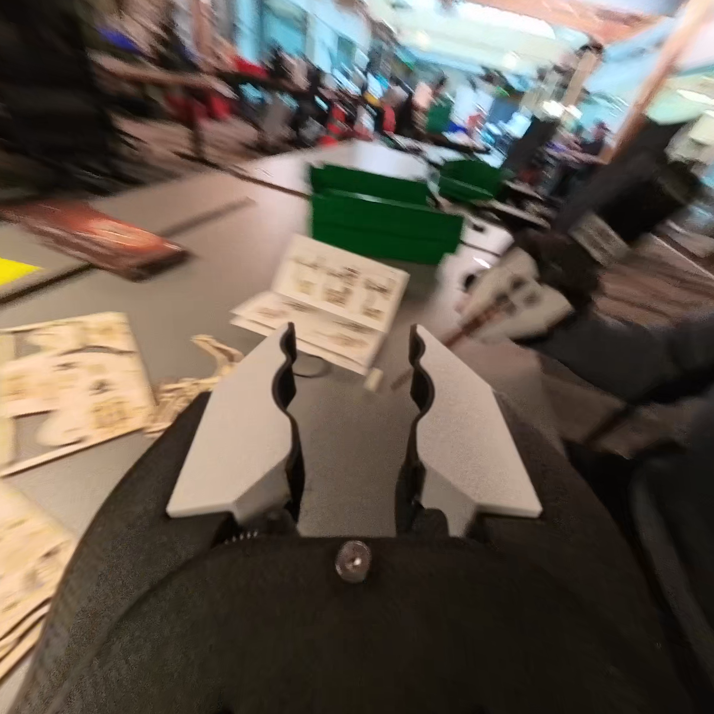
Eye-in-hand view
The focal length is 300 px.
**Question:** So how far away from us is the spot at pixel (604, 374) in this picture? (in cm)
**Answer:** Estimated at 36 cm.

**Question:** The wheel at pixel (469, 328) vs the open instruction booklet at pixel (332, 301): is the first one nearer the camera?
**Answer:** Yes

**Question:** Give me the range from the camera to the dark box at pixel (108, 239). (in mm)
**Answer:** Its depth is about 397 mm.

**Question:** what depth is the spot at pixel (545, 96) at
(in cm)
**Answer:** Estimated at 472 cm.

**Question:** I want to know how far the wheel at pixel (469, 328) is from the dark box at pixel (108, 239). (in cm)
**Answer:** approx 47 cm

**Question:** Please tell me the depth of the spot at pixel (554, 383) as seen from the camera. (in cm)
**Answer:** 154 cm, roughly.

